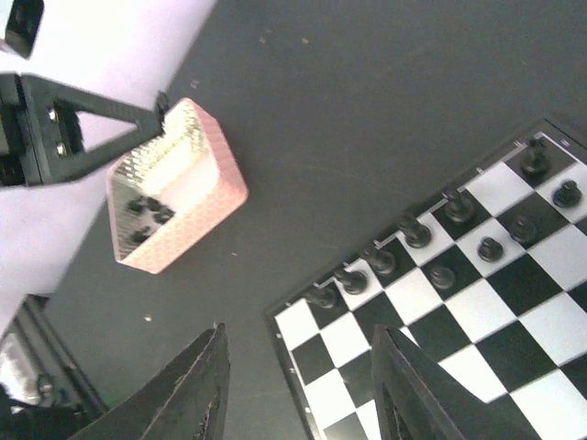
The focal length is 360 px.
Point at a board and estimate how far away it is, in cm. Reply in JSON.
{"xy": [506, 330], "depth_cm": 22.4}
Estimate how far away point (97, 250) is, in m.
0.555
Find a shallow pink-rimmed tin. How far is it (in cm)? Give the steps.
Location: (194, 178)
Edge pixels: (112, 235), (225, 140)
Size in the image = sqrt((225 - 112)^2 + (235 - 140)^2) = 148 px
True size: about 18.7 cm
Distance = focal length * true size / size in the image = 360 * 18.7 / 148 = 45.5 cm
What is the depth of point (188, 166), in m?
0.504
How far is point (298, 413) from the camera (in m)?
0.277
